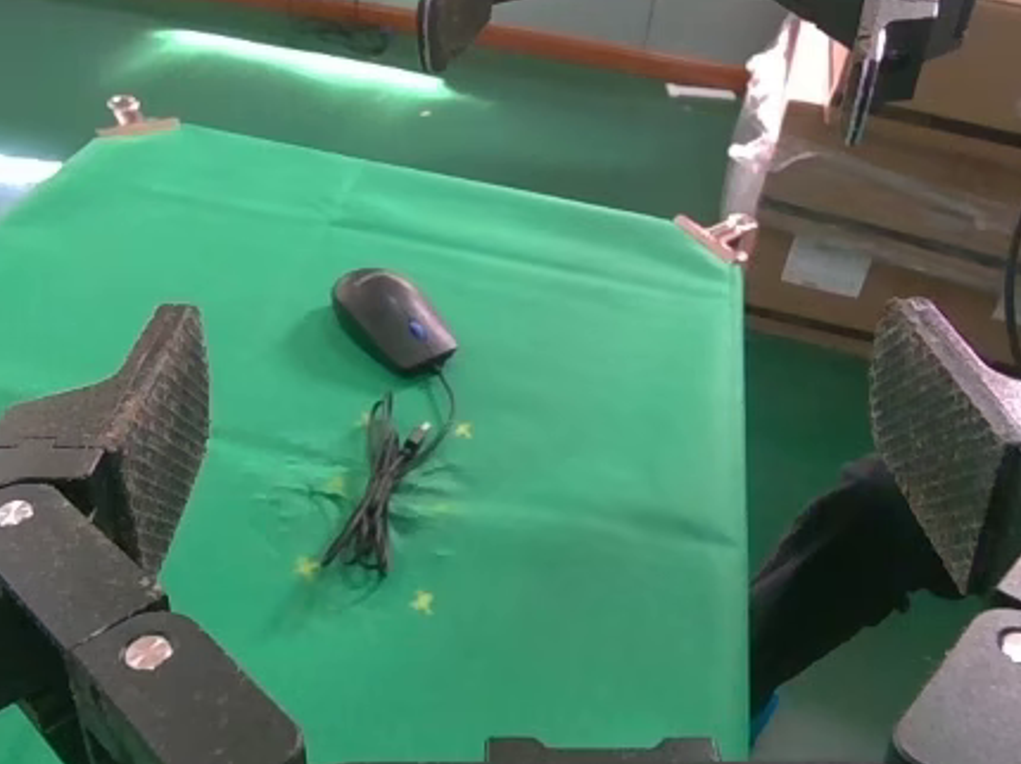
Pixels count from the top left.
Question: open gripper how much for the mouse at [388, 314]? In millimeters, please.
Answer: 57

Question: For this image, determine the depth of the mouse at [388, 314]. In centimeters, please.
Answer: 73.2

